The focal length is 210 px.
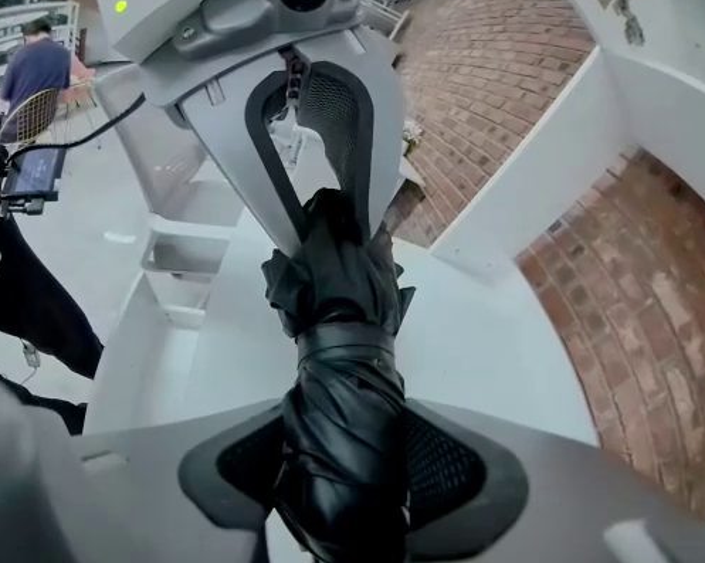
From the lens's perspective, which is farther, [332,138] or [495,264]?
[495,264]

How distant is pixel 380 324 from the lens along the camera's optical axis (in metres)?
0.111

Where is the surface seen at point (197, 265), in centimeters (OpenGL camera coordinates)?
(-46.2, 5.3, -56.6)

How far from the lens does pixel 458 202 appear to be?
2.440 feet

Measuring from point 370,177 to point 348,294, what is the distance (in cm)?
6.3

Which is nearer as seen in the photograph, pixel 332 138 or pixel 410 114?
pixel 332 138

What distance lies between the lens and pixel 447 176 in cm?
81.5

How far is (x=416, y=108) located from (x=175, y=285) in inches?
62.71

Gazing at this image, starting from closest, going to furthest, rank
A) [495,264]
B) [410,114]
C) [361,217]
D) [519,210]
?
[361,217] < [519,210] < [495,264] < [410,114]

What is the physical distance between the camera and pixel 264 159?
91 mm

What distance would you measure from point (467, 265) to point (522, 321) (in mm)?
179

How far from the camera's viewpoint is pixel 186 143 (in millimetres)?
565

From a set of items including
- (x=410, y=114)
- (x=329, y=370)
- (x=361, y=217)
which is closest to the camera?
(x=329, y=370)

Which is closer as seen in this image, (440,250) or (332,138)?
(332,138)

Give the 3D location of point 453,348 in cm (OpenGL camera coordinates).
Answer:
(15.7, -10.2, -30.6)

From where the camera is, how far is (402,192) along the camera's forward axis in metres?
1.103

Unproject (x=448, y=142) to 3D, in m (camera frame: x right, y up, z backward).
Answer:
(0.421, 0.620, -0.825)

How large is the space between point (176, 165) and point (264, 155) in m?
0.783

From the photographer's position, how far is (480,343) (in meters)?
0.332

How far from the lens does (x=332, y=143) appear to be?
0.439ft

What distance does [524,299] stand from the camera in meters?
0.410

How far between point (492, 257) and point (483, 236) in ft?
0.295

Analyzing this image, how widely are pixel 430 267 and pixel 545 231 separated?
1.196 ft
